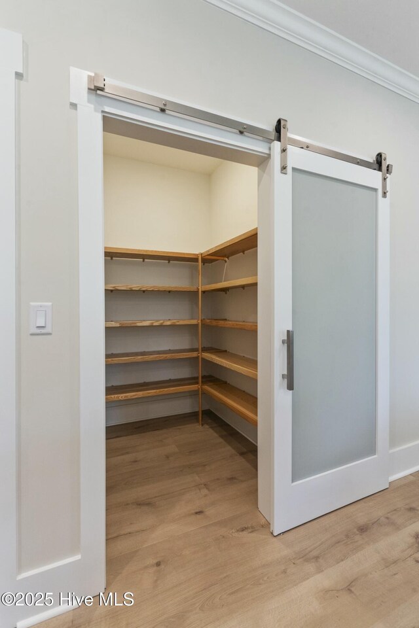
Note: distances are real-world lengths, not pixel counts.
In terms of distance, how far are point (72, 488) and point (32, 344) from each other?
61 cm

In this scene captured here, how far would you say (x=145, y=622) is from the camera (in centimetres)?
103

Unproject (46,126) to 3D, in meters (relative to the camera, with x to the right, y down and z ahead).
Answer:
(-0.63, -0.72, 1.04)

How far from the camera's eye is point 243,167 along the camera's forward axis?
2592mm

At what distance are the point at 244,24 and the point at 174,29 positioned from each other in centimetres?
41

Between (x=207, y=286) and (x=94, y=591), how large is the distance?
222cm

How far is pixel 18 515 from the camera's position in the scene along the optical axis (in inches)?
40.5

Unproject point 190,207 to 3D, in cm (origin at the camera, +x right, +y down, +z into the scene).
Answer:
(-23, -127, 322)

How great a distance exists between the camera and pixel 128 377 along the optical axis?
116 inches

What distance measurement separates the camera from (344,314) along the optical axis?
5.35 feet

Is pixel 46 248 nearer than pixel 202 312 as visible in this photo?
Yes

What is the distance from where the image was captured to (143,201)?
3006 mm

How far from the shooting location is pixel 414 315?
2029mm

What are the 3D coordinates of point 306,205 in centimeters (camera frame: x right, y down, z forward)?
(53, -60, 150)

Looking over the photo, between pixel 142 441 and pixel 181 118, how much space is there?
2.48m

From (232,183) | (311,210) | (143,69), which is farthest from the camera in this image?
(232,183)

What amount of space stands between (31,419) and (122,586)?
2.76ft

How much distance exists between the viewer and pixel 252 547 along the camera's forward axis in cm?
137

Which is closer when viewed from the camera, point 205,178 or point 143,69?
point 143,69

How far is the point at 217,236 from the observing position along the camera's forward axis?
314 centimetres

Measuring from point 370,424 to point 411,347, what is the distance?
28.1 inches

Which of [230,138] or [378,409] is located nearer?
[230,138]

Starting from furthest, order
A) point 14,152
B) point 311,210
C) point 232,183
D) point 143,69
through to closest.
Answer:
point 232,183
point 311,210
point 143,69
point 14,152
